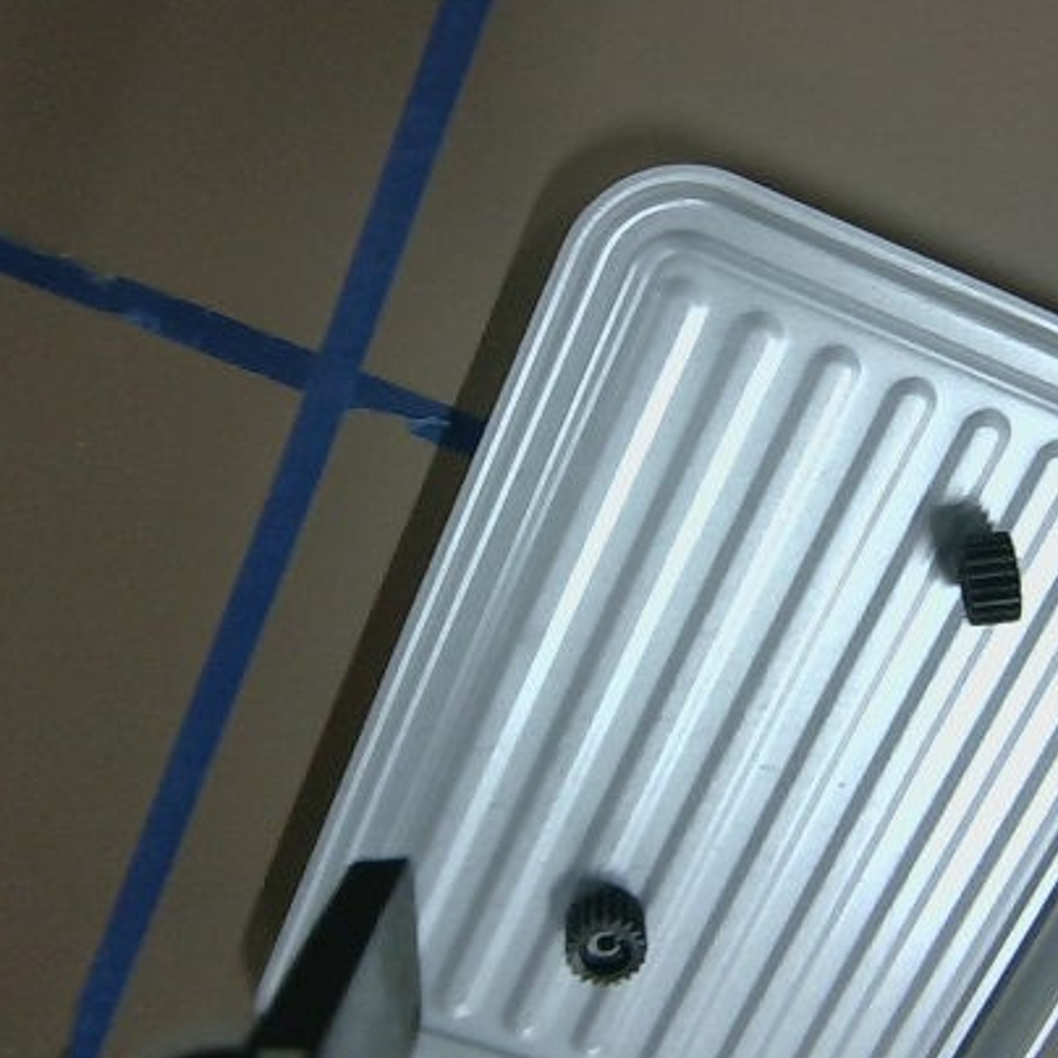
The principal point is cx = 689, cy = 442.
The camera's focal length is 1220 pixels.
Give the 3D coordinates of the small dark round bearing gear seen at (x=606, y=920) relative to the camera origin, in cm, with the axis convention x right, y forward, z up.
(-2.1, 31.2, -12.2)
